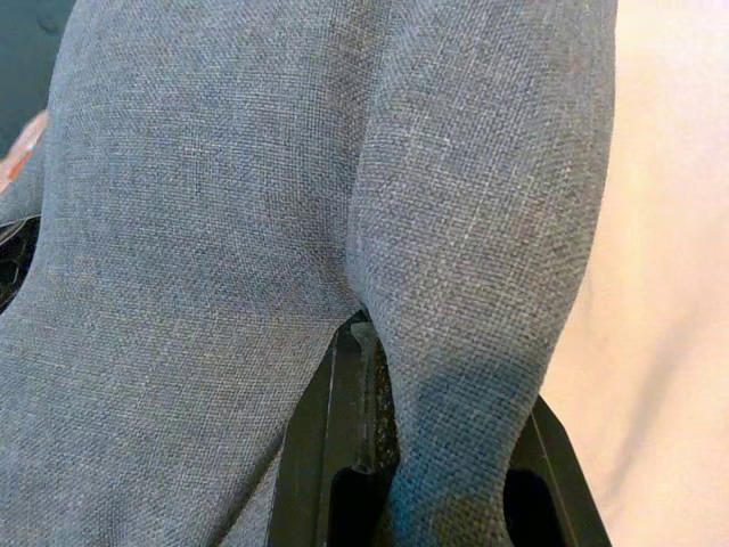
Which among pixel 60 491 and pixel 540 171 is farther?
pixel 60 491

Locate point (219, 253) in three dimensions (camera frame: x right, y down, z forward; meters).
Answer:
(-0.031, -0.003, 0.099)

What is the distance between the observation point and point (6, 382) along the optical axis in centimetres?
10.7

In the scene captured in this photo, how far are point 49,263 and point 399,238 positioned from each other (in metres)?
0.097

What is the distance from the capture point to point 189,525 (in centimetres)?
8.9

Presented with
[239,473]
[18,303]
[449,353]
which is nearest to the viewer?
[449,353]

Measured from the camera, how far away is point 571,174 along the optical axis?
0.220 feet

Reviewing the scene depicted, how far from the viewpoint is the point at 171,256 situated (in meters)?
0.101

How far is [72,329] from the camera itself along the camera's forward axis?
0.108 m

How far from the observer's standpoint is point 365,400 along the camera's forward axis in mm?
72

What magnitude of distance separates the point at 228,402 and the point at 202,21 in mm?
82

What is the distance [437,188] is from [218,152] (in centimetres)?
5.2

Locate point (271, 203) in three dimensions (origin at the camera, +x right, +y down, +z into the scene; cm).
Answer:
(-1.9, -1.4, 9.5)

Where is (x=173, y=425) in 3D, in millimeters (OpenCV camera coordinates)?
(-40, 33, 96)

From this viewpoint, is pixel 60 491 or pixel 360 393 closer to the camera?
pixel 360 393

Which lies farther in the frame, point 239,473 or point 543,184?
point 239,473

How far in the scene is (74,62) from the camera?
0.117 meters

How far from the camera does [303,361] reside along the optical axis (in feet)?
0.330

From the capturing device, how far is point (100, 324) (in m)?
0.106

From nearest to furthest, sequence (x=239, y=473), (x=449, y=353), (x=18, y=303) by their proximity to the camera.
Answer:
1. (x=449, y=353)
2. (x=239, y=473)
3. (x=18, y=303)

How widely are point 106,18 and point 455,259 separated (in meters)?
0.108

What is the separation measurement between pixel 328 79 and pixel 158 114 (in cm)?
3.9

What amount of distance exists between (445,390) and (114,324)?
8.2 cm
